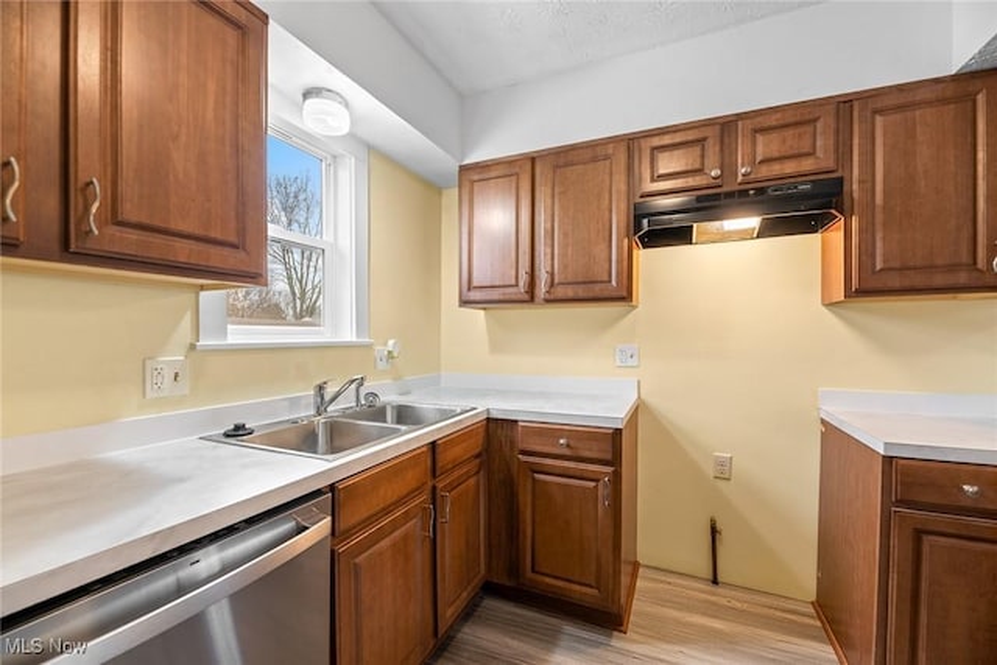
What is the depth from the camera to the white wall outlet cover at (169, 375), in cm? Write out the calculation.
Opposite edges: (143, 377), (189, 377)
Physical size parallel to the image plane ≈ 13.9 cm
Apparent size = 189 − 143 = 46 px
Focal length ≈ 430 px
Depth = focal length × physical size ÷ apparent size = 430 × 13.9 ÷ 46 = 129.9 cm
